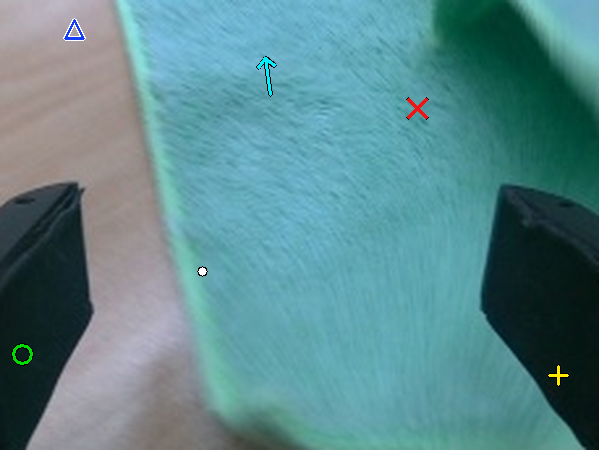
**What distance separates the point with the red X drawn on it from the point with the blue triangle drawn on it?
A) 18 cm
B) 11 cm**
B

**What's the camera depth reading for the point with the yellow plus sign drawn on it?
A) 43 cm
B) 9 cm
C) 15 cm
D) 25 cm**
B

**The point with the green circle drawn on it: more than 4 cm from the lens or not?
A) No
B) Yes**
B

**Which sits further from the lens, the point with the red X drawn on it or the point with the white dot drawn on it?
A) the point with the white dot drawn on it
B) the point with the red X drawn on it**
B

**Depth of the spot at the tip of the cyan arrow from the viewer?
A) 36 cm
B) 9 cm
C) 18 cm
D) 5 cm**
C

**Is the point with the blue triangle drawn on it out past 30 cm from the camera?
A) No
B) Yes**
A

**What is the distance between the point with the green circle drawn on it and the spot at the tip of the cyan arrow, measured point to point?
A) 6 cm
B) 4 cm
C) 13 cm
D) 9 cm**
C

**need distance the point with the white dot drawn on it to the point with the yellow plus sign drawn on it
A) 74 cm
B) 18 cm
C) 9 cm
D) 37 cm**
C

